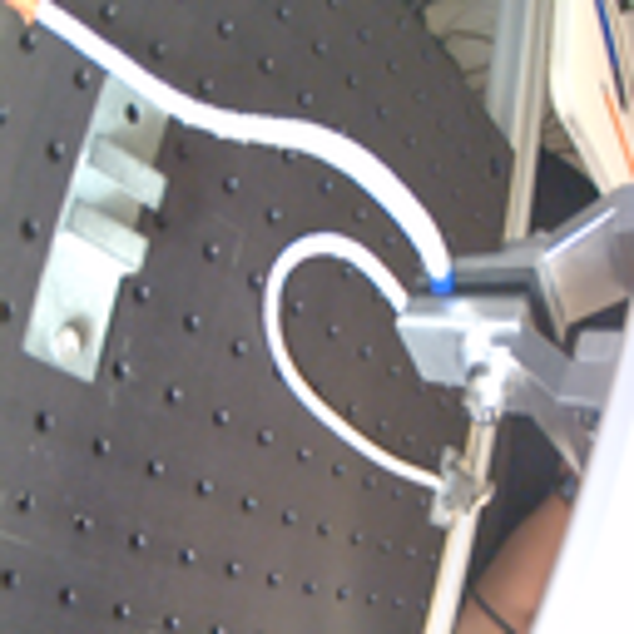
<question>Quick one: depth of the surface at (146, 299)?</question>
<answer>Approximately 8.2 inches.</answer>
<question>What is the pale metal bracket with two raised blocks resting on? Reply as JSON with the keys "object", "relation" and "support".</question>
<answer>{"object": "pale metal bracket", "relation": "on", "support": "dark board with a grid of holes"}</answer>
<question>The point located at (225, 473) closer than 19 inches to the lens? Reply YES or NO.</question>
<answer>YES.</answer>
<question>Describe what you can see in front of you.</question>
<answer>A dark board dotted with a regular grid of holes fills most of the view, with a pale metal bracket fixed to it on the left. A thick white cable runs from the upper left to a grey metal gripper on the right, and a thinner white cable curves in a loop below it. At the lower right, part of a person's bare skin and a bright white surface are visible.</answer>
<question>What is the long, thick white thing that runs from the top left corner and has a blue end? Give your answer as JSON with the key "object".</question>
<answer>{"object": "cable"}</answer>
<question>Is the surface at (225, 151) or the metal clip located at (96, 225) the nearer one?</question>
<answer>The metal clip located at (96, 225).</answer>
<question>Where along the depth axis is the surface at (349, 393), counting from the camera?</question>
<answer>Approximately 10.9 inches.</answer>
